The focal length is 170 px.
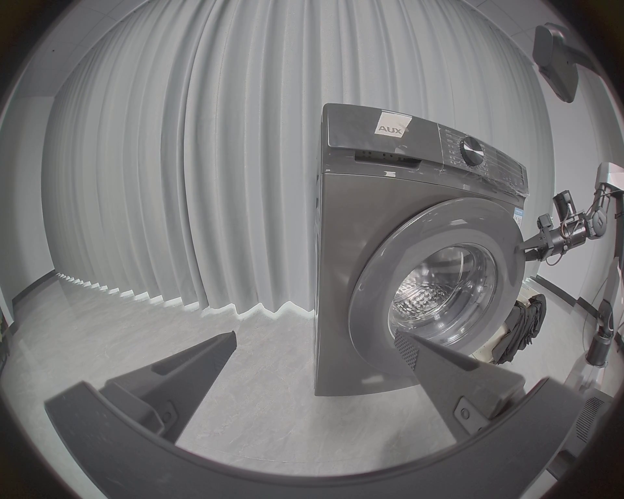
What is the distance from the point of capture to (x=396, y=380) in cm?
46.7

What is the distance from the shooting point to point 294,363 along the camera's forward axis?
66.0 cm

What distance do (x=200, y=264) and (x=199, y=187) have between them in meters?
0.412

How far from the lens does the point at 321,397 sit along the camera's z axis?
0.509 metres

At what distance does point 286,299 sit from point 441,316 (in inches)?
31.61

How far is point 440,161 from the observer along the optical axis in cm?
23.9

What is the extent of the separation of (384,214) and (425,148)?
0.469 ft

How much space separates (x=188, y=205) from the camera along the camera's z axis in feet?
2.385

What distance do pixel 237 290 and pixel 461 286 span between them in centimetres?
101.9

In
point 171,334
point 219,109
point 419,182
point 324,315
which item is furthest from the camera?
point 171,334

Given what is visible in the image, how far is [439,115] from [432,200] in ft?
2.985

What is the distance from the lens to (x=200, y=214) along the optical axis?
76.6 cm

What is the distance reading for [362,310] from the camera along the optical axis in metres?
0.318

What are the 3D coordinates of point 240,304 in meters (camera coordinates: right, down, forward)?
(-0.418, 0.327, 0.935)

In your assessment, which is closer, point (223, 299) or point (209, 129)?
point (209, 129)

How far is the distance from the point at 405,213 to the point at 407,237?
50mm

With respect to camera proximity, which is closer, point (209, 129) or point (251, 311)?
point (209, 129)

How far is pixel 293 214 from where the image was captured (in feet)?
2.650

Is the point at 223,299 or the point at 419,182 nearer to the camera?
the point at 419,182

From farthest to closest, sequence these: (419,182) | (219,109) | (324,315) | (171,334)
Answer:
(171,334)
(219,109)
(324,315)
(419,182)

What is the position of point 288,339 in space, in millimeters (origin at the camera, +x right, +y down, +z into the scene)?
(-118, 456, 793)

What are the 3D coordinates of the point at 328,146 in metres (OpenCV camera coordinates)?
(0.027, -0.164, 0.245)

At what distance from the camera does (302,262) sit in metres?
0.876
